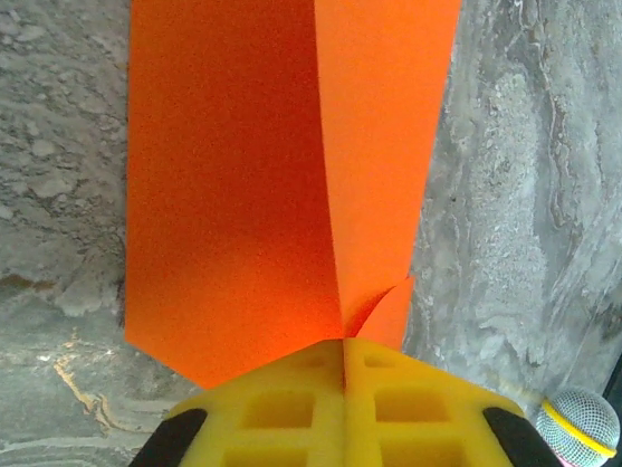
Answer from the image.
1. Distance between end-effector fingertips and the orange paper seen at column 230, row 154 in centimetres?
5.0 cm.
